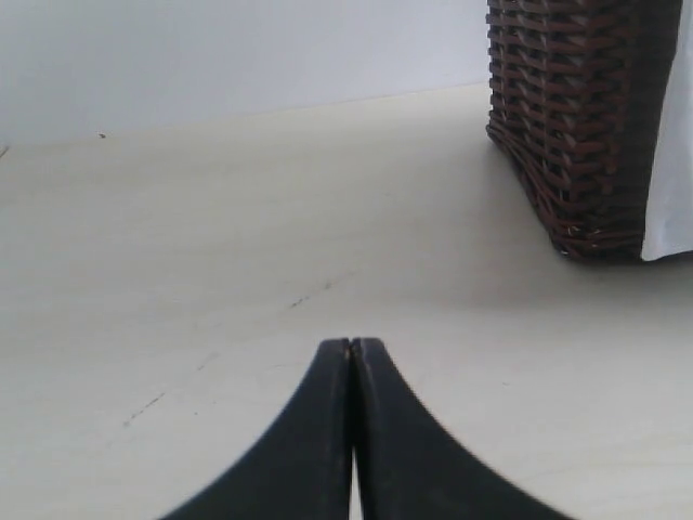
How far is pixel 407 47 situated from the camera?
636 mm

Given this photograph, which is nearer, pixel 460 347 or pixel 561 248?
pixel 460 347

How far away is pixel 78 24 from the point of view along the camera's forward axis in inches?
23.05

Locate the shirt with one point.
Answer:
[670,163]

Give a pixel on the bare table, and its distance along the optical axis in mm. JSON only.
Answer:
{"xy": [218, 217], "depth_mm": 481}

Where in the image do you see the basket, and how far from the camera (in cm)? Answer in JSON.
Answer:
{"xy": [574, 120], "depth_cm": 34.8}

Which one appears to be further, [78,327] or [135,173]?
[135,173]

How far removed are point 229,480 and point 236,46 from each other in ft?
2.007

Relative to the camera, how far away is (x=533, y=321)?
1.112ft

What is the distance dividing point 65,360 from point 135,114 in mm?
379

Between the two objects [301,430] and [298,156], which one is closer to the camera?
[301,430]

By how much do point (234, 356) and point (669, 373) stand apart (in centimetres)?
25.2

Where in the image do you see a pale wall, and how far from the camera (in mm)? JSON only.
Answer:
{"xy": [218, 55], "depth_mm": 620}

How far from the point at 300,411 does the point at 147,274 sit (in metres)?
0.368

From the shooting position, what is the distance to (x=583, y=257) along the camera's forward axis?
37.6 cm

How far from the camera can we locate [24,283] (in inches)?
16.92

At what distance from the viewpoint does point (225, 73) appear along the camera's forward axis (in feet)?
2.074

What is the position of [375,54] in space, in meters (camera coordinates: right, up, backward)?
(0.037, 0.216, -0.637)

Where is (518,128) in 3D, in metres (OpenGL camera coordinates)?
(0.154, 0.096, -0.476)

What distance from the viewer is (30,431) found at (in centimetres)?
31.3

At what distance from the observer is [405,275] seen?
38.8cm
